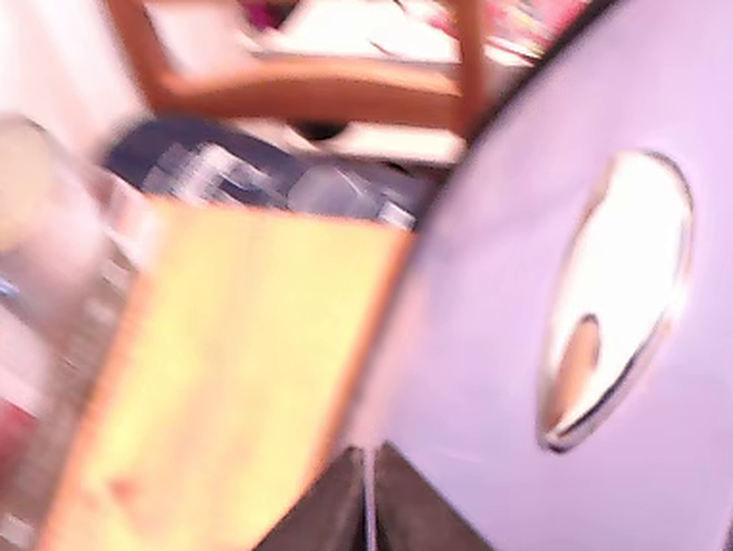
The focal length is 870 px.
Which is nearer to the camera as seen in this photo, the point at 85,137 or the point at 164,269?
the point at 164,269

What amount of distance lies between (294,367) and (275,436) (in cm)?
4.6

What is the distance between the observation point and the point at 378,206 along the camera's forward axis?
2.393ft

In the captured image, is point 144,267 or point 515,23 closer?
point 144,267

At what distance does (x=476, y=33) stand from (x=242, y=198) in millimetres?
244

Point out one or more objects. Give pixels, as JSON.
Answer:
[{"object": "lid", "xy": [634, 294]}]

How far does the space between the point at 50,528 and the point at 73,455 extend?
4.5 centimetres

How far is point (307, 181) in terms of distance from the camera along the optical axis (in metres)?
0.75

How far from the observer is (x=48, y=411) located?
0.52 m

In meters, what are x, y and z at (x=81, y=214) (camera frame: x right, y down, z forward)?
(-0.176, -0.038, 0.530)

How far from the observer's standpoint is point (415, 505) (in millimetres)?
108

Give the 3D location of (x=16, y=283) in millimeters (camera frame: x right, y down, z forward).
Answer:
(-204, 4, 501)

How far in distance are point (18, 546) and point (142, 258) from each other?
0.659 feet

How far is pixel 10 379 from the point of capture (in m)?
0.48

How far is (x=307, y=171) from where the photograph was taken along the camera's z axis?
761mm

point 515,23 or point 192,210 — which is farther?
point 515,23

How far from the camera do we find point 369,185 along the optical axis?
29.51 inches

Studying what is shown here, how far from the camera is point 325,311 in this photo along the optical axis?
56.6cm
